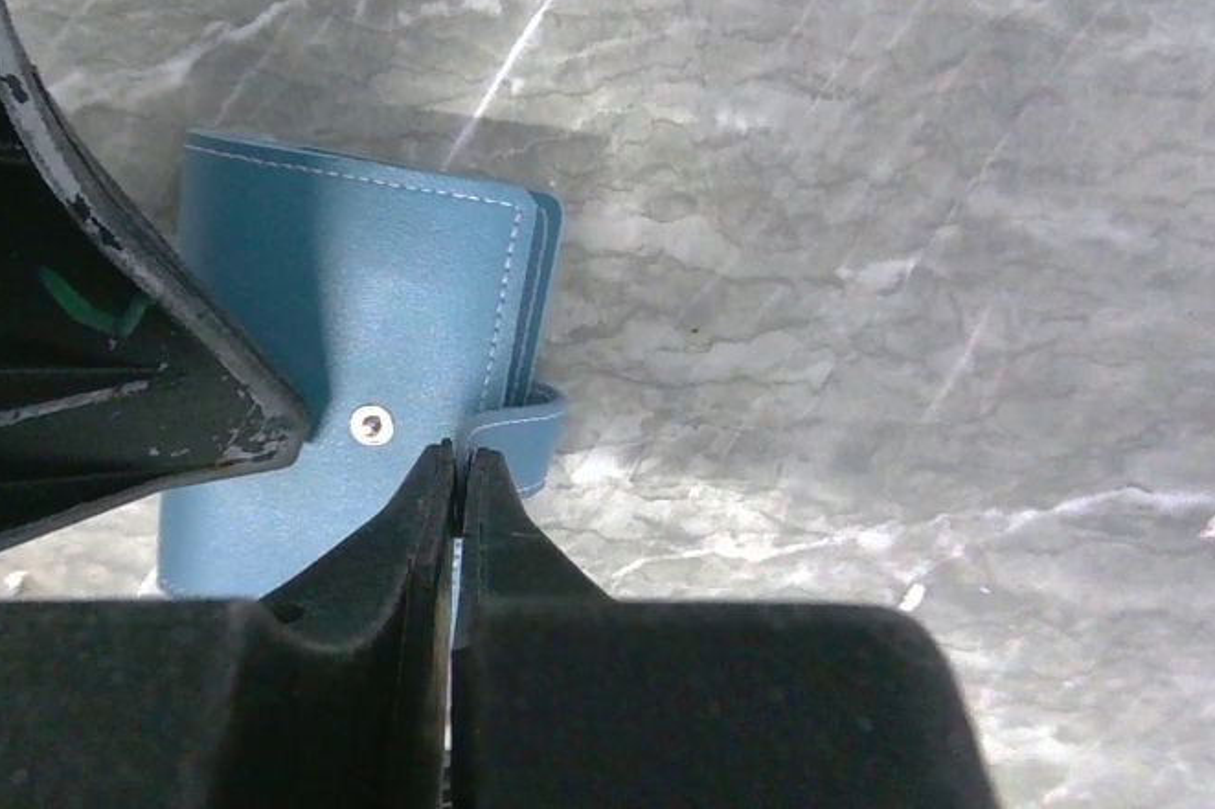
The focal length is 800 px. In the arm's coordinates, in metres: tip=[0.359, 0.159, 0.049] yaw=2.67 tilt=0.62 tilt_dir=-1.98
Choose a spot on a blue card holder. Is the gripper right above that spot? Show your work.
Blue card holder: pixel (374, 265)
Spot straight below the gripper: (469, 438)
Gap right in the picture ≈ -0.018 m
Gap up in the picture ≈ 0.036 m
Picture right, in the arm's axes = (cos(yaw), sin(yaw)) = (cos(2.67), sin(2.67)) = (-0.891, 0.454)
Picture up, in the arm's axes = (-sin(yaw), cos(yaw)) = (-0.454, -0.891)
Move = gap right * picture right + gap up * picture up = -0.018 * (-0.891, 0.454) + 0.036 * (-0.454, -0.891) = (0.000, -0.040) m
Goal = tip + move = (0.359, 0.159) + (0.000, -0.040) = (0.359, 0.119) m
Length of the move = sqrt(0.000^2 + (-0.040)^2) = 0.040 m
Lined up (within 0.02 m)? 0.040 >= 0.02, so no
